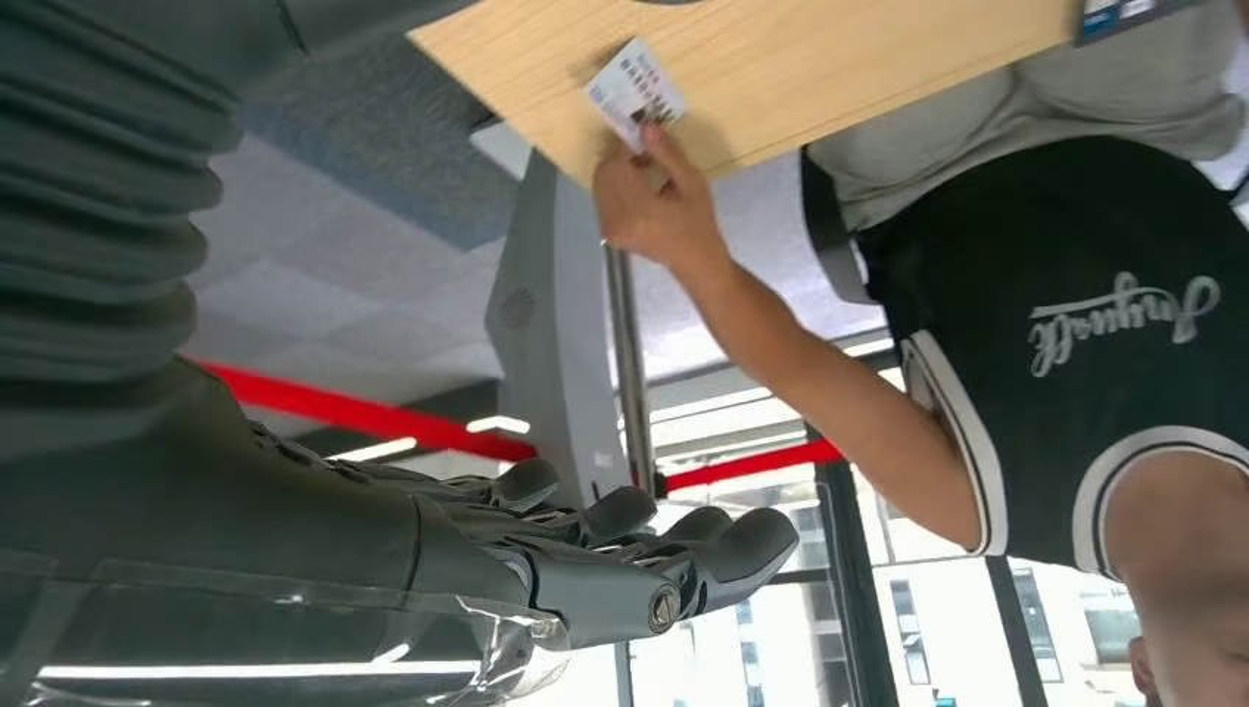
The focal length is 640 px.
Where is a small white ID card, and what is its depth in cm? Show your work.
Location: (637, 89)
Edge pixels: (606, 120), (662, 72)
Size in the image = sqrt((662 - 606)**2 + (120 - 72)**2) = 74 px
True size ~ 5.5 cm
Distance = focal length * true size / size in the image = 640 * 5.5 / 74 = 47.6 cm
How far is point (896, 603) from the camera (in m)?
3.26
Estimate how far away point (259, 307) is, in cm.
248.8
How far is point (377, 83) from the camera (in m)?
1.43
